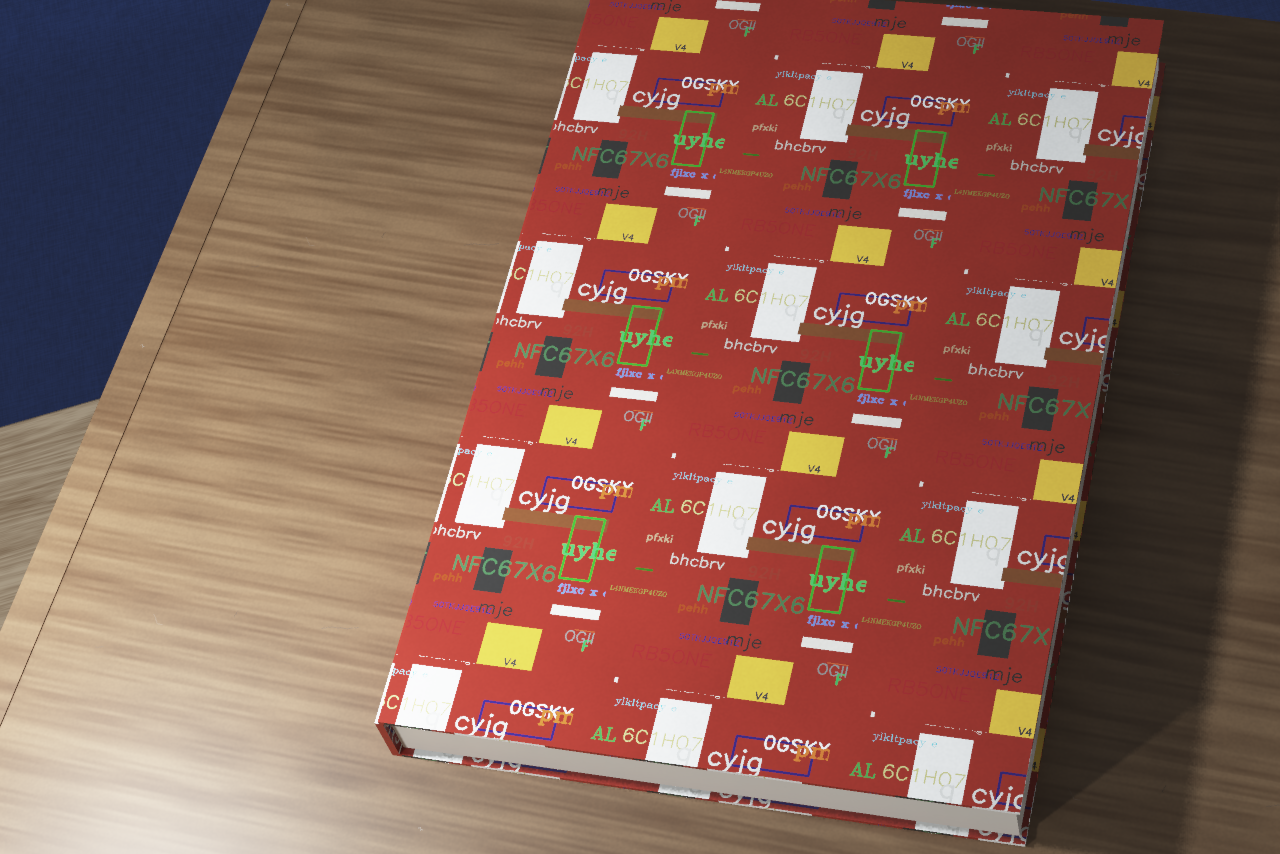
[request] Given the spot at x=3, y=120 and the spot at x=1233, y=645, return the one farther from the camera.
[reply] spot at x=3, y=120
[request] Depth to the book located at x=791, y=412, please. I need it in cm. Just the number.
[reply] 72.5
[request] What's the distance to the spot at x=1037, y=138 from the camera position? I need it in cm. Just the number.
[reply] 75.5
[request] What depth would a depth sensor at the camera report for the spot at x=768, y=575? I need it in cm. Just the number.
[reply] 70.3
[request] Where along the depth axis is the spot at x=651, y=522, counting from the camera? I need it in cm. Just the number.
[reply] 71.6
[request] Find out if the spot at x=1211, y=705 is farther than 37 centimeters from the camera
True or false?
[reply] True.
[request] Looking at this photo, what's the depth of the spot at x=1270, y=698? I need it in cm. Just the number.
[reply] 68.6
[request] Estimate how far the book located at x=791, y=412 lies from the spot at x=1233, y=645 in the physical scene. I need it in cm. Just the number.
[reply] 11.7
